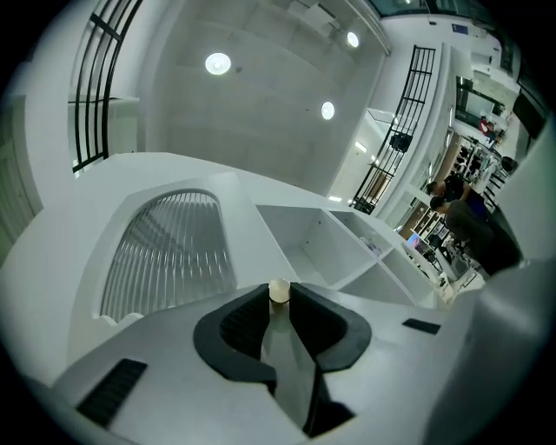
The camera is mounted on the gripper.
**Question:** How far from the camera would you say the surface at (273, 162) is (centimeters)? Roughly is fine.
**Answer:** About 495 centimeters.

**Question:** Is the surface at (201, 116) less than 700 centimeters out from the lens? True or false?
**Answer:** True.

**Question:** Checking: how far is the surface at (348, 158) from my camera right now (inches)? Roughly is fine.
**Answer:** About 209 inches.

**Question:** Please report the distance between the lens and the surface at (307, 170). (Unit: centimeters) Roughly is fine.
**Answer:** About 555 centimeters.

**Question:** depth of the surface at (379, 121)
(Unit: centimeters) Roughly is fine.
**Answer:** About 402 centimeters.

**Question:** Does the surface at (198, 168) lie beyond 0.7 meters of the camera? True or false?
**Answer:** True.

